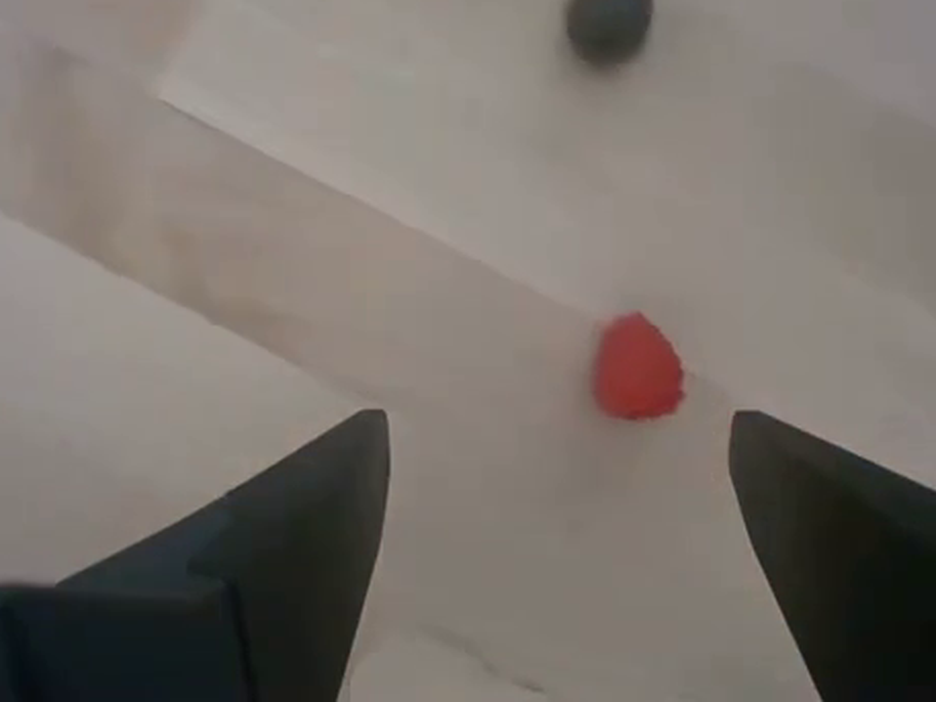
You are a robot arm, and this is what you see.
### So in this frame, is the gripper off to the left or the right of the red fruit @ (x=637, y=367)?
Left.

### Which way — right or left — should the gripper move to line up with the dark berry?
Right.

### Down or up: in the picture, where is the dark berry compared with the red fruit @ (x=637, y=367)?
Up.

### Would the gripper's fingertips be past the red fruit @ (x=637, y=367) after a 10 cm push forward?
Yes.

